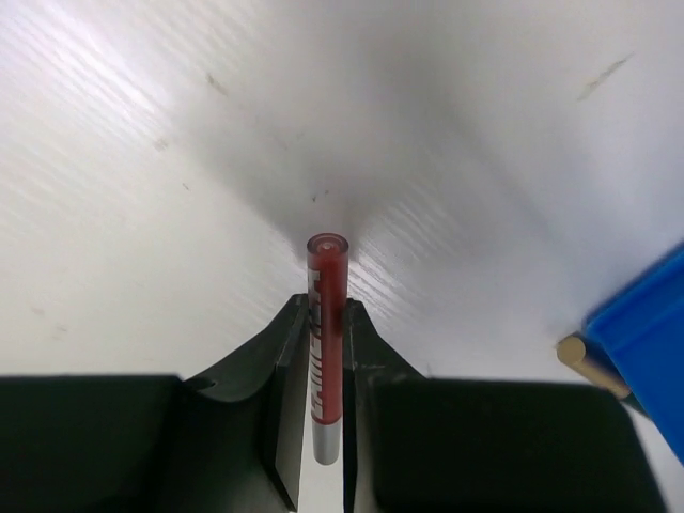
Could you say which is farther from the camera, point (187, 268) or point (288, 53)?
point (187, 268)

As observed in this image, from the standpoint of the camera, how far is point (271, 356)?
0.091 meters

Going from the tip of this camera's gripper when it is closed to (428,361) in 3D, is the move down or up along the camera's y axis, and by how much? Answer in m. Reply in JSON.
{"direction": "down", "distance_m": 0.030}

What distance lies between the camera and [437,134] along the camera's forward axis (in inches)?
5.14

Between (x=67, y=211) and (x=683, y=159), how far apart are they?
208 millimetres

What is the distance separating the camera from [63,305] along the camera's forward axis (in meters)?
0.169

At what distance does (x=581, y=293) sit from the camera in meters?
0.170

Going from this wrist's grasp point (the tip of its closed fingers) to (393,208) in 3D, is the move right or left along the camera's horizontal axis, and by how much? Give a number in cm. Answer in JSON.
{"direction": "right", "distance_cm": 2.4}

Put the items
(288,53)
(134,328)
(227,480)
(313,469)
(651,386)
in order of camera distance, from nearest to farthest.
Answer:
(227,480), (288,53), (651,386), (134,328), (313,469)

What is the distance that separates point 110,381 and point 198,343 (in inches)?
6.24

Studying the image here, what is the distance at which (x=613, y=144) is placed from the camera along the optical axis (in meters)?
0.134

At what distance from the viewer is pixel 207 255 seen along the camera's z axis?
0.156m

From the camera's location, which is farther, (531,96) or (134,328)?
(134,328)

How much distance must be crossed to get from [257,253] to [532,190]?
0.100 meters

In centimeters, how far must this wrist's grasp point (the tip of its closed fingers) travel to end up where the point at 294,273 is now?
2.1

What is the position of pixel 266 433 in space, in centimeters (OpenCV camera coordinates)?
(-1.3, 2.9, 7.0)

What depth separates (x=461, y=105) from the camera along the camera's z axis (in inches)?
4.94

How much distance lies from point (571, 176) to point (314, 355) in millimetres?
109

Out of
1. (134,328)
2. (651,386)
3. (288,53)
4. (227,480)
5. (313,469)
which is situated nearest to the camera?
(227,480)

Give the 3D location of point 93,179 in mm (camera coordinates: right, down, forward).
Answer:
(-82, -27, 137)

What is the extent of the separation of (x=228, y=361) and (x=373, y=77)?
0.287 ft

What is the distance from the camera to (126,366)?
0.191 m

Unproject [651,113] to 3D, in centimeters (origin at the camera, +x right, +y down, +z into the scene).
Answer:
(9.5, -4.5, 12.8)

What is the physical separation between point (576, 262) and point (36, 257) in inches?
8.04

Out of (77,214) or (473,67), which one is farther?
(77,214)

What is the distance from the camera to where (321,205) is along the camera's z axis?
0.144 metres

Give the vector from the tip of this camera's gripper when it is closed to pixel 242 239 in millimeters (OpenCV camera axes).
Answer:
(-30, -24, 3)
